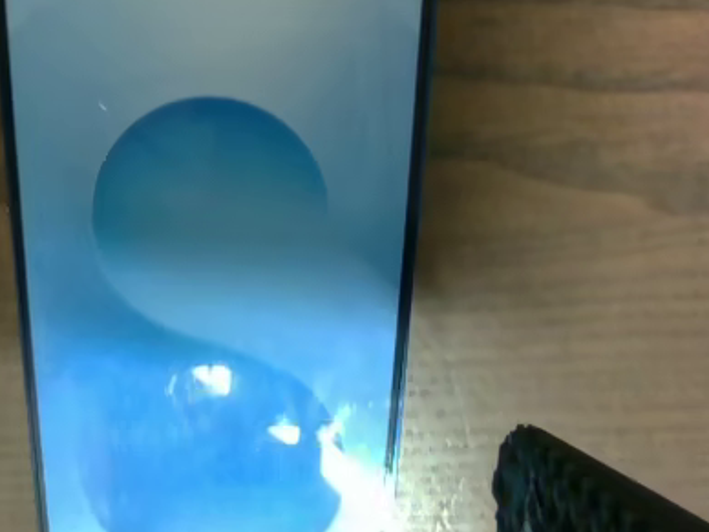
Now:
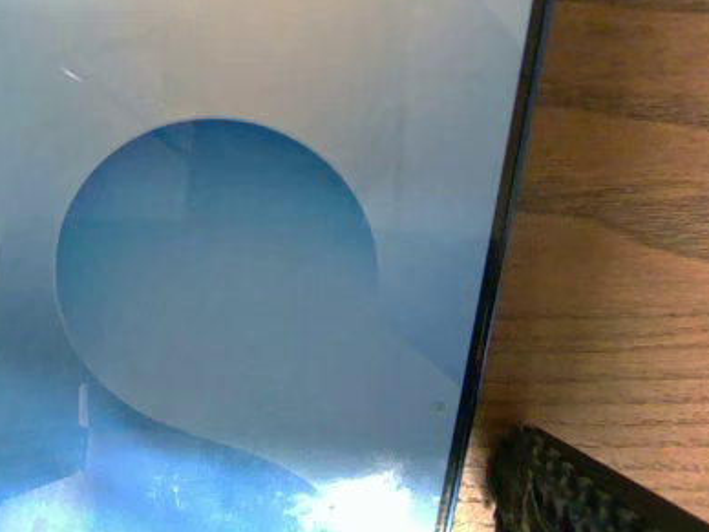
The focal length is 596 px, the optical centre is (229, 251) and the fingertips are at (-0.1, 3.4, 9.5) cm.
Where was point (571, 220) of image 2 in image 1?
[475, 163]
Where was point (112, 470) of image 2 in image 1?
[140, 373]
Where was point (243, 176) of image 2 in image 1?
[227, 140]
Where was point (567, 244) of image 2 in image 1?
[473, 182]
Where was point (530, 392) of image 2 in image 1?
[458, 300]
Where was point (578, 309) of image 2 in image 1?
[487, 233]
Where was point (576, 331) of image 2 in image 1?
[487, 250]
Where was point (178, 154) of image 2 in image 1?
[180, 126]
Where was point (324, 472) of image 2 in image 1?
[302, 363]
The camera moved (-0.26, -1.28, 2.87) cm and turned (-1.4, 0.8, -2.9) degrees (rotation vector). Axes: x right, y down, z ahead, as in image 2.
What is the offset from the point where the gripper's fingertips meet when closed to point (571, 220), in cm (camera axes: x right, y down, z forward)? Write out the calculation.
Match in image 1: (475, 163)
Lens distortion: small
With the camera's turn undone = (475, 163) rotated by (1.4, -0.8, 2.9) degrees = (471, 161)
Disparity in x = 471 - 571 = -100 px
Pixels from centre = 471 - 229 = 242 px
Depth = (focal length × move right - pixels from centre × move ahead) / disparity = (596 × (-0.26) - 242 × 2.87) / (-100) = (-154.96 - 694.54) / (-100) = -849.5 / (-100) = 8.5 cm
Right of the camera = (x - centre x) × depth / focal length = (571 - 229) × 8.5 / 596 = 4.9 cm
Down from the camera = (y - centre y) × depth / focal length = (220 - 251) × 8.5 / 596 = -0.4 cm
From the fingertips = (right, down, depth) - fingertips = (4.9, -0.4, 8.5) - (-0.1, 3.4, 9.5) = (5.0, -3.8, -1.0) cm
Is that point where the fingertips would close? no
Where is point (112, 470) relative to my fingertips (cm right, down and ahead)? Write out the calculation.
Match in image 1: (140, 373)
Lens distortion: small
With the camera's turn undone = (140, 373) rotated by (1.4, -0.8, 2.9) degrees = (126, 353)
Disparity in y = 353 - 470 = -117 px
Pixels from centre = 353 - 251 = 102 px
Depth = (focal length × move down - pixels from centre × move ahead) / disparity = (596 × (-1.28) - 102 × 2.87) / (-117) = (-762.88 - 292.74) / (-117) = -1055.62 / (-117) = 9.0 cm
Right of the camera = (x - centre x) × depth / focal length = (112 - 229) × 9.0 / 596 = -1.8 cm
Down from the camera = (y - centre y) × depth / focal length = (470 - 251) × 9.0 / 596 = 3.3 cm
From the fingertips = (right, down, depth) - fingertips = (-1.8, 3.3, 9.0) - (-0.1, 3.4, 9.5) = (-1.7, -0.1, -0.5) cm
Is that point where the fingertips would close? yes
